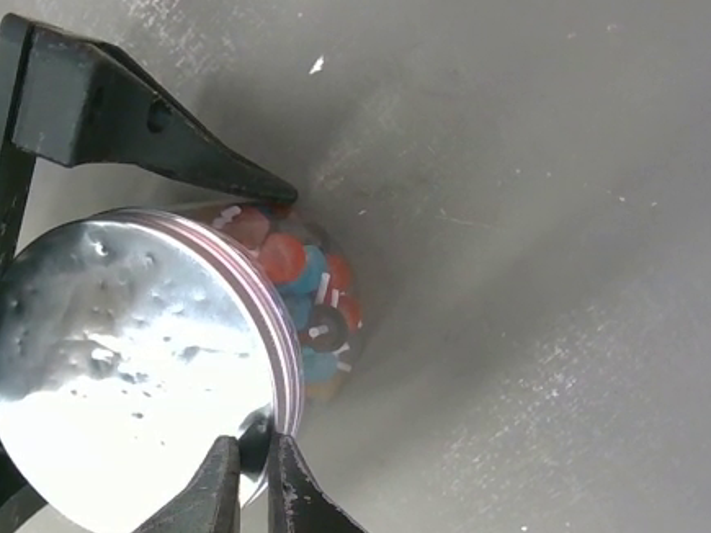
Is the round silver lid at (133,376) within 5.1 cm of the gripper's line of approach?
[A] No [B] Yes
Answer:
[B] Yes
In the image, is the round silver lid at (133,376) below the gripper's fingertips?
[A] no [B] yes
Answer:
[A] no
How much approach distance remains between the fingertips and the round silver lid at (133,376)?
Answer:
1.8 cm
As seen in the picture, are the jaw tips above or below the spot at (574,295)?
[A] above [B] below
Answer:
[B] below
